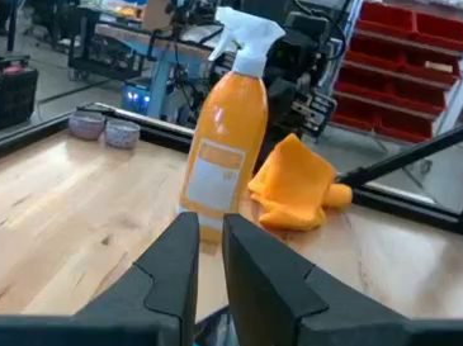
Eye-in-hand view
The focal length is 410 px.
### Set the gripper width for the white label located at (221, 159): how wide is it? (in centimetres) Just the number.
5.3

### Given the cloth located at (291, 186) and the white label located at (221, 159), return the one closer to the camera.
white label

### What depth does the camera see the bottle at? (in centimetres) Just the number.
44.9

